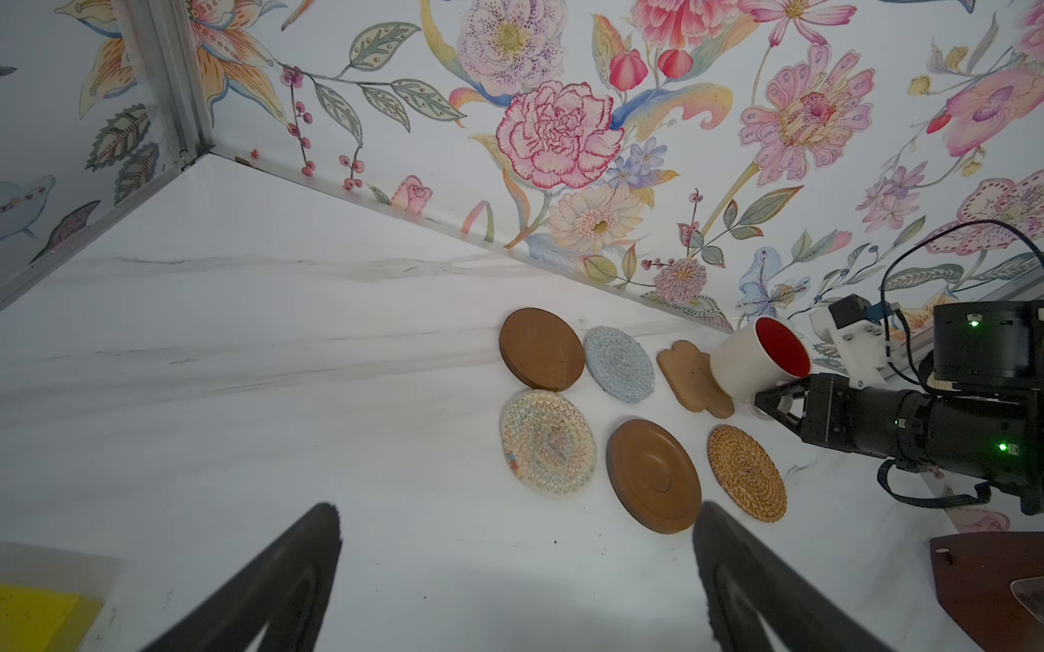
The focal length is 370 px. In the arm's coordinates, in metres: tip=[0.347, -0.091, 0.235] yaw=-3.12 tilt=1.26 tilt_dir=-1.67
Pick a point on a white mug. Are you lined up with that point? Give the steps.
White mug: at (746, 361)
Spot straight below the gripper: (399, 627)
Offset right in the image ≈ 0.350 m
Offset up in the image ≈ 0.243 m
Image right, in the arm's axes = (cos(yaw), sin(yaw)) = (cos(-3.12), sin(-3.12)) = (-1.000, -0.022)
Image up, in the arm's axes = (-sin(yaw), cos(yaw)) = (0.022, -1.000)
Move = offset right × image right + offset up × image up = 0.350 × (-1.000, -0.022) + 0.243 × (0.022, -1.000) = (-0.345, -0.251) m
Goal = tip + move = (0.347, -0.091) + (-0.345, -0.251) = (0.002, -0.342) m
Length of the move = √((-0.345)² + (-0.251)²) = 0.427 m
Lined up (within 0.02 m)? 0.427 ≥ 0.02, so no
